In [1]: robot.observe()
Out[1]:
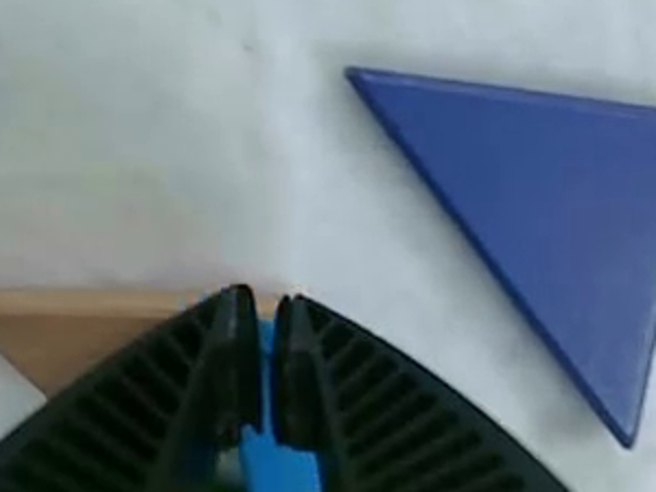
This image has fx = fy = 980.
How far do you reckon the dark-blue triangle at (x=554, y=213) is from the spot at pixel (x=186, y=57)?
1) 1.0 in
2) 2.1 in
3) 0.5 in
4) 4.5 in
2) 2.1 in
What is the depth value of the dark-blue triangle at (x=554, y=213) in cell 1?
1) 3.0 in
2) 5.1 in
2) 5.1 in
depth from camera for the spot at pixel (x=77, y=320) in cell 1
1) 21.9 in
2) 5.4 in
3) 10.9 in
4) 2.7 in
2) 5.4 in
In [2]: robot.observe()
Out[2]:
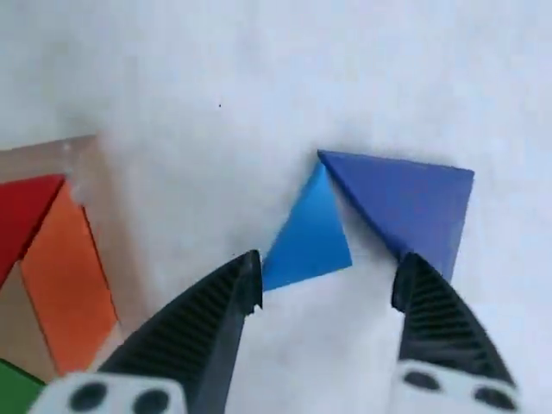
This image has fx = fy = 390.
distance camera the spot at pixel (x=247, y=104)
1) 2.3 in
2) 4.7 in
2) 4.7 in
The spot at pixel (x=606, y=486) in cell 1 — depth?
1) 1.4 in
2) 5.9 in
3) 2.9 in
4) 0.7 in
2) 5.9 in
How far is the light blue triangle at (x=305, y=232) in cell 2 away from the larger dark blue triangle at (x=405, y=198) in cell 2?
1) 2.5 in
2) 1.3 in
2) 1.3 in
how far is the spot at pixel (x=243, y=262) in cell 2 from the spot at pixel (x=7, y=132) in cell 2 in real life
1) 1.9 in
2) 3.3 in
2) 3.3 in
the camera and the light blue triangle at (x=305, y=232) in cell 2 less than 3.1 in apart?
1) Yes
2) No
2) No
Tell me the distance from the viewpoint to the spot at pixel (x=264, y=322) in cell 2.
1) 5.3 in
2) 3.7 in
1) 5.3 in
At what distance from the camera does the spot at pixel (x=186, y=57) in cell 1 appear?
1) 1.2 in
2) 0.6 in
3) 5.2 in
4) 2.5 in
3) 5.2 in
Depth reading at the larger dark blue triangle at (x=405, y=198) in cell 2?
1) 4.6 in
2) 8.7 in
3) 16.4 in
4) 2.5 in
1) 4.6 in
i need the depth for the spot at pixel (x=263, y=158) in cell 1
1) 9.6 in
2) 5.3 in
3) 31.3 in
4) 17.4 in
2) 5.3 in
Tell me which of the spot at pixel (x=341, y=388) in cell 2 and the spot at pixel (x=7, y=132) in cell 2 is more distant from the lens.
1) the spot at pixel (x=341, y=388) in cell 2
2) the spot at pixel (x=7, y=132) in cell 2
1) the spot at pixel (x=341, y=388) in cell 2
